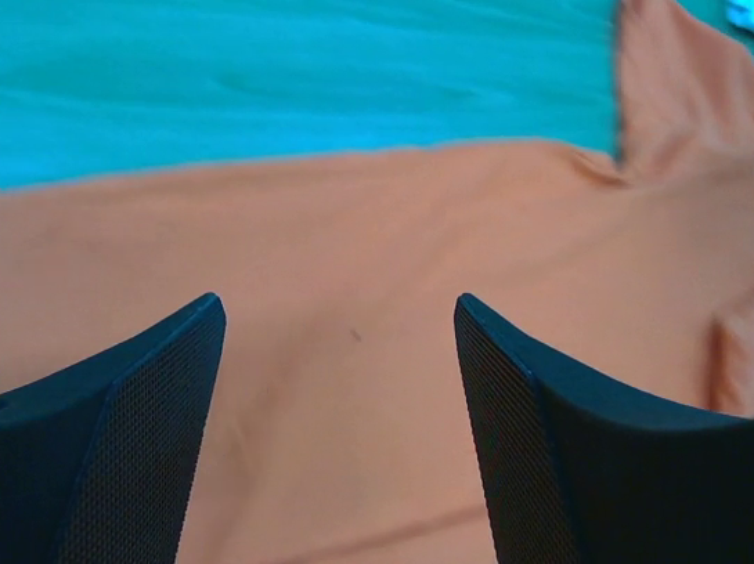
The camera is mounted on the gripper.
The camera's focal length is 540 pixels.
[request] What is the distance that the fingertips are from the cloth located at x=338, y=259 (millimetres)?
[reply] 121
